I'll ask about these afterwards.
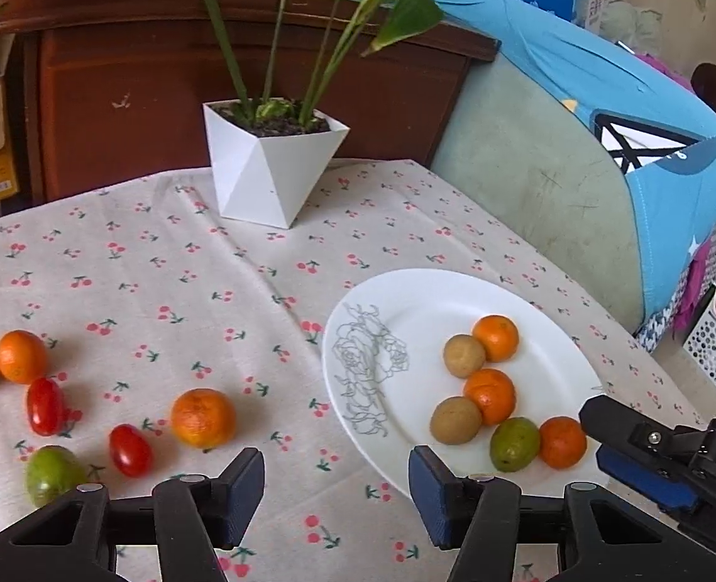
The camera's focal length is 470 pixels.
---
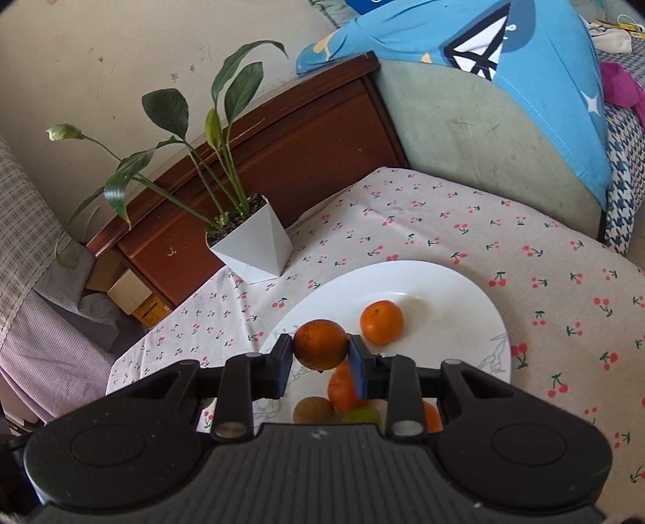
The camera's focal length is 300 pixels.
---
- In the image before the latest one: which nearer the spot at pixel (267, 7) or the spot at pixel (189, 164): the spot at pixel (267, 7)
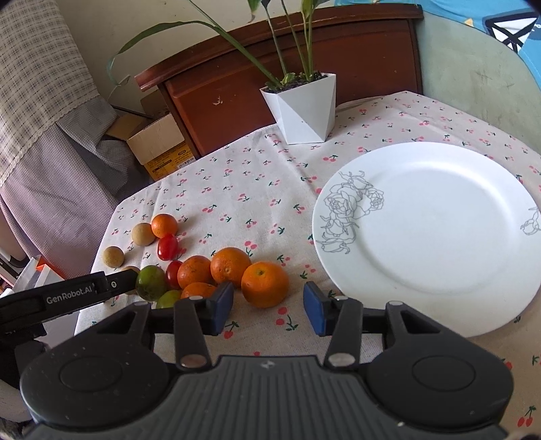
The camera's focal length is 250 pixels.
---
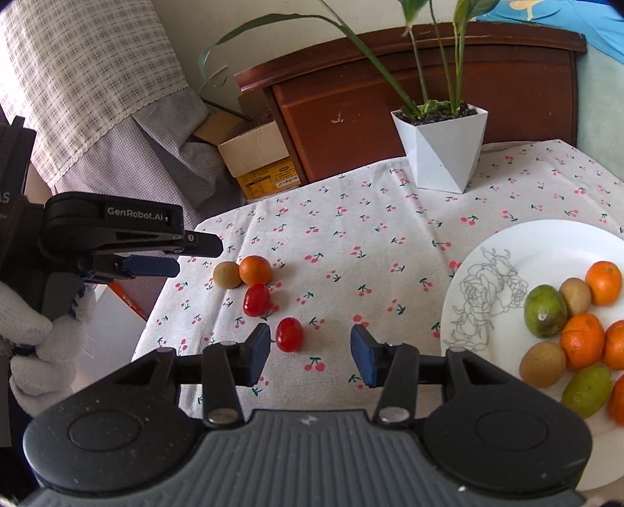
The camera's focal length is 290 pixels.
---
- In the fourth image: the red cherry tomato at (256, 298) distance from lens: 234 millimetres
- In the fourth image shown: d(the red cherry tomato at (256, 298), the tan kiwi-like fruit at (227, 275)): 49 millimetres
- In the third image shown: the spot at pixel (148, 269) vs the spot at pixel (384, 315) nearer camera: the spot at pixel (384, 315)
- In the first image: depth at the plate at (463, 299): 346 millimetres
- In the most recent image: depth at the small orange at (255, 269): 253 millimetres
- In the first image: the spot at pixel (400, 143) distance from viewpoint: 530 millimetres
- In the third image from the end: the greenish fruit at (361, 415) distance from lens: 164 millimetres
